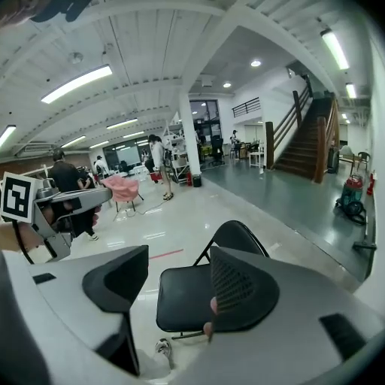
Input: how far away is the seat at (x=186, y=297) from the camera in this shot
Measure in metres. No need to be exact.
Output: 0.5 m
Input: how far away is the surface at (x=80, y=134) from the camera in this shot
Measure in metres. No need to be exact.
Output: 2.9 m
Input: how far away is the surface at (x=218, y=91) from the camera in this shot
Measure in metres. No need to be exact.
Output: 3.8 m
Input: how far away is the surface at (x=128, y=173) from the camera in this shot
Measure in metres. No need to be exact.
Output: 4.4 m
Input: how far away is the surface at (x=168, y=86) from the camera in this shot
Measure in metres. No need to be exact.
Output: 2.1 m
Input: how far away is the surface at (x=147, y=107) from the camera in this shot
Measure in metres. No need to be exact.
Output: 3.3 m
